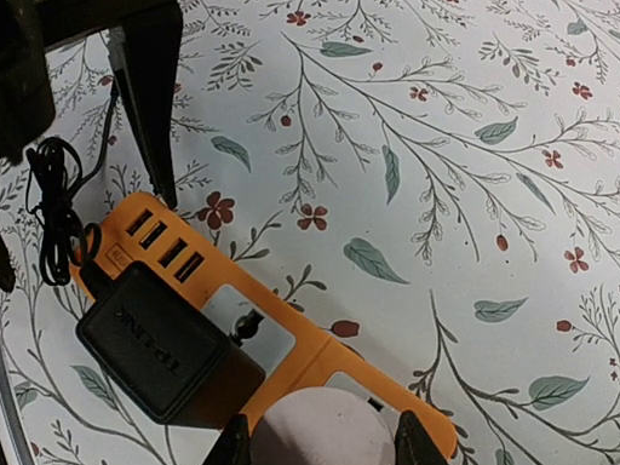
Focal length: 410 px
Input: How far away from the viewer does the spot at pixel 378,464 sit? Tell me briefly.
Output: Estimated at 3.0 inches.
Input: Checking: how far is the spot at pixel 407,10 from the spot at pixel 526,436? Tell me briefly.
Output: Roughly 11.1 inches.
Input: is the spot at pixel 247,382 behind the spot at pixel 235,143 depth-wise
Output: no
Input: I need to know if the spot at pixel 407,10 is closer than 5 inches to the camera.
Output: no
Input: Estimate how far from the lens the spot at pixel 526,436 is. Answer in a sentence.
Output: Its depth is about 5.5 inches.
